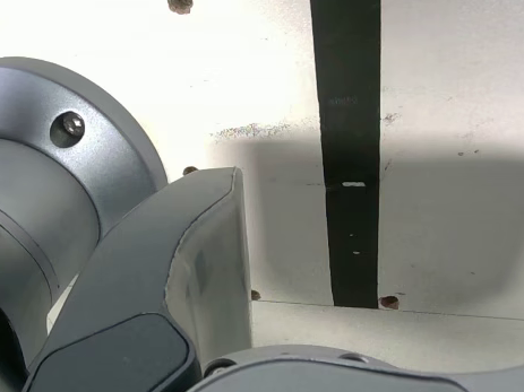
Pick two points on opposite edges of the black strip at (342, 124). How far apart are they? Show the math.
Actual size ≈ 1.9 cm
Endpoints: (321, 125), (380, 124)
Size in pixels = √((380 − 321)² + (125 − 124)²) = 59 px
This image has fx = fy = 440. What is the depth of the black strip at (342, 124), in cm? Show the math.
Depth = focal length × actual size / size in pixels = 440 × 1.9 / 59 = 14.2 cm
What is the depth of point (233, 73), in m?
0.149
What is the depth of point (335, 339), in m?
0.222
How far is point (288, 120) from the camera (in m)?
0.155
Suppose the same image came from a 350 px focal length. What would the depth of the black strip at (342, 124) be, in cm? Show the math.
Depth = focal length × actual size / size in pixels = 350 × 1.9 / 59 = 11.3 cm
